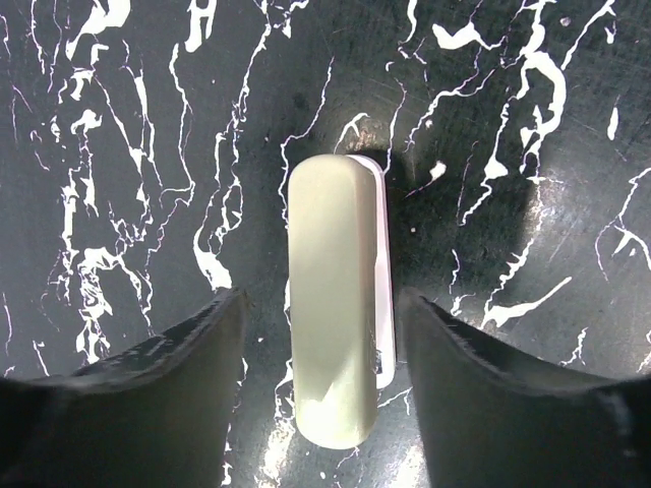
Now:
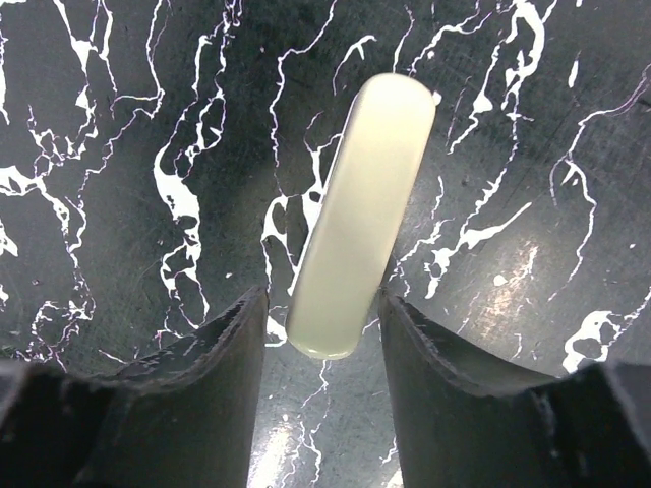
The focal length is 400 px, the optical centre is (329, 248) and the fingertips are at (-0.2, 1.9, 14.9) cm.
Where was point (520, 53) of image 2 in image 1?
[536, 108]
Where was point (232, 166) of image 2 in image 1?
[253, 244]
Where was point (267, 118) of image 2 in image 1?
[277, 200]
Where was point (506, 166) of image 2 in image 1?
[533, 236]
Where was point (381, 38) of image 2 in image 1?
[375, 113]
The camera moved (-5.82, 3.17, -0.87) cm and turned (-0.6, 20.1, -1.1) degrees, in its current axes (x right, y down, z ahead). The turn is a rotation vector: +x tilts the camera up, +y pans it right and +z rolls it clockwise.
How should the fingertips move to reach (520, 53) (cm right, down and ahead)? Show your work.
Match in image 1: (536, 108)
Lens distortion: small
Corrected for the turn = (536, 108) rotated by (0.6, -20.1, 1.1) degrees = (383, 121)
Shift in x = 383 − 520 = -137 px
Pixels from centre = 383 − 329 = 54 px
Depth = (focal length × move right − pixels from centre × move ahead) ÷ shift = (400 × (-5.82) − 54 × (-0.87)) ÷ (-137) = (-2328 − (-46.98)) ÷ (-137) = -2281.02 ÷ (-137) = 16.6 cm
Right of the camera = (x − centre x) × depth ÷ focal length = (520 − 329) × 16.6 ÷ 400 = 7.9 cm
Down from the camera = (y − centre y) × depth ÷ focal length = (53 − 248) × 16.6 ÷ 400 = -8.1 cm
Offset = (right, down, depth) − fingertips = (7.9, -8.1, 16.6) − (-0.2, 1.9, 14.9) = (8.1, -10.0, 1.7) cm
Between the fingers? no
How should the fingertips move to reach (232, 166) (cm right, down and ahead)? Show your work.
Match in image 1: (253, 244)
Lens distortion: small
Corrected for the turn = (253, 244) rotated by (0.6, -20.1, 1.1) degrees = (90, 236)
Shift in x = 90 − 232 = -142 px
Pixels from centre = 90 − 329 = -239 px
Depth = (focal length × move right − pixels from centre × move ahead) ÷ shift = (400 × (-5.82) − (-239) × (-0.87)) ÷ (-142) = (-2328 − 207.93) ÷ (-142) = -2535.93 ÷ (-142) = 17.9 cm
Right of the camera = (x − centre x) × depth ÷ focal length = (232 − 329) × 17.9 ÷ 400 = -4.3 cm
Down from the camera = (y − centre y) × depth ÷ focal length = (166 − 248) × 17.9 ÷ 400 = -3.7 cm
Offset = (right, down, depth) − fingertips = (-4.3, -3.7, 17.9) − (-0.2, 1.9, 14.9) = (-4.1, -5.6, 3.0) cm
Between the fingers? no
